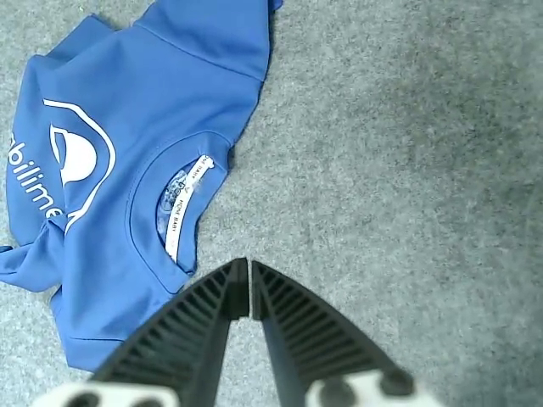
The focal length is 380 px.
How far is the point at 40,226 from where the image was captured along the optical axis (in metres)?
0.285

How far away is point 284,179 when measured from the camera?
26.3cm

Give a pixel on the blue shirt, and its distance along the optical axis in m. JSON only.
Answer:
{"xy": [127, 127], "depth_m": 0.268}

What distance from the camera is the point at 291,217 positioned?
26.5cm

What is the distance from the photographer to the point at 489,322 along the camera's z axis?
257 mm

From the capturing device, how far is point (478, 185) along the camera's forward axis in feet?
0.811

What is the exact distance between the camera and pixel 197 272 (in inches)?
10.78

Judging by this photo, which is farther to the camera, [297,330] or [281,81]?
[281,81]

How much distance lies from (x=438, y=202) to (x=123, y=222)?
21.2cm

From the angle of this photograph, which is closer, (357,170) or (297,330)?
(297,330)

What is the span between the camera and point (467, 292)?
256 mm

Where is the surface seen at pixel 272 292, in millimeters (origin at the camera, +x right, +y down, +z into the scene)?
(3, 28, 115)

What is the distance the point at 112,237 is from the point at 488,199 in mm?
250

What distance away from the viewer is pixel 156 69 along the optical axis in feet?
0.864

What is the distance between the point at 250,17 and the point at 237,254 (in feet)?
0.520

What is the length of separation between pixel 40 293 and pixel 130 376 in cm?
26.2

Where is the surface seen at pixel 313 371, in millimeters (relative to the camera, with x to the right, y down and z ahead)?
(11, 38, 85)
